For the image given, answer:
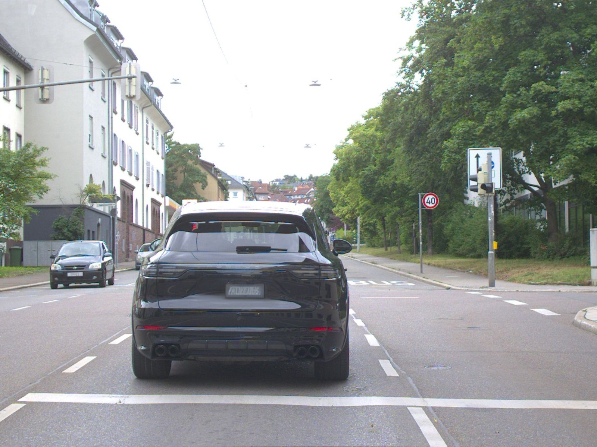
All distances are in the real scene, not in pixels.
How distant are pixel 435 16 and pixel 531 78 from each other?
39.2 feet

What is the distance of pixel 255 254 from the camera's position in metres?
10.8

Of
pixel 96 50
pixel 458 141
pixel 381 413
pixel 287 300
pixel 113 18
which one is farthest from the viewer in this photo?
pixel 113 18

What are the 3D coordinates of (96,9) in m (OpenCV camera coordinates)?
(-10.60, -11.18, 67.11)

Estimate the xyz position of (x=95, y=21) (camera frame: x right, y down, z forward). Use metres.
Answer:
(-10.33, -10.26, 65.25)

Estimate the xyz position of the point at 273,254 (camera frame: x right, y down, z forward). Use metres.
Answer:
(-0.22, 0.26, 10.91)

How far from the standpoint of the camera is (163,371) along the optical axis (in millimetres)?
11309

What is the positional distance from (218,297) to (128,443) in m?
2.41

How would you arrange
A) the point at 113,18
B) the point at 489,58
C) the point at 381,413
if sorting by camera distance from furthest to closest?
the point at 113,18 → the point at 489,58 → the point at 381,413

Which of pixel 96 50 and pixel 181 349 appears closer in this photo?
pixel 181 349

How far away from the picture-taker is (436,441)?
874cm

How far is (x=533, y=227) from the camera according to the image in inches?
2249

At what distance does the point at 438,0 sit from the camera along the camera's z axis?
168ft

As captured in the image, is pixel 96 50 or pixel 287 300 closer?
pixel 287 300

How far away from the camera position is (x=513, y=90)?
38.6 metres

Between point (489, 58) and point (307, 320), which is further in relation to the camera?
point (489, 58)

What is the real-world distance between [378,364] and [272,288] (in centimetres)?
313

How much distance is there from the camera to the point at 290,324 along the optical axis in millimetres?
10780

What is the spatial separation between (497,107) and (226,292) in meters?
30.2

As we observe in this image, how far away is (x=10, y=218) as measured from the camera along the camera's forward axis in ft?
163

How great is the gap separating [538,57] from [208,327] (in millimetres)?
29102

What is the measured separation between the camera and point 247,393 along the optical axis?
1107 centimetres

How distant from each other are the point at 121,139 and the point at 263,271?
64068 millimetres
